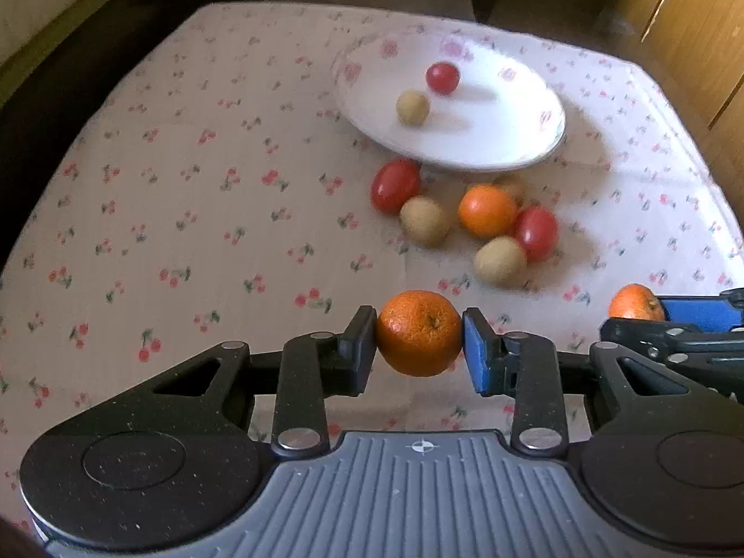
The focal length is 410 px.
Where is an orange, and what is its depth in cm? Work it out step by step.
Position in the image: (418, 333)
Edges: (418, 290), (418, 376)
Span in pixels = 376 - 290 = 86 px
Real span ≈ 3.1 cm
Distance = focal length × real span / span in pixels = 410 × 3.1 / 86 = 14.8 cm
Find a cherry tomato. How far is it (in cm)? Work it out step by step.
Position in the image: (397, 180)
Edges: (374, 205), (416, 164)
Span in pixels = √((416 - 374)² + (205 - 164)²) = 59 px
Real span ≈ 3.7 cm
Distance = focal length × real span / span in pixels = 410 × 3.7 / 59 = 25.7 cm
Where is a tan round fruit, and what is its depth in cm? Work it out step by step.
Position in the image: (424, 222)
Edges: (405, 202), (443, 240)
Span in pixels = √((443 - 405)² + (240 - 202)²) = 54 px
Real span ≈ 3.1 cm
Distance = focal length × real span / span in pixels = 410 × 3.1 / 54 = 23.5 cm
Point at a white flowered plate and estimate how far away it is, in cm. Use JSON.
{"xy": [504, 118], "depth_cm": 33.3}
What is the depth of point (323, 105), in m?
0.307
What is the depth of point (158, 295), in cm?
18.7
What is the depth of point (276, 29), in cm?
37.7
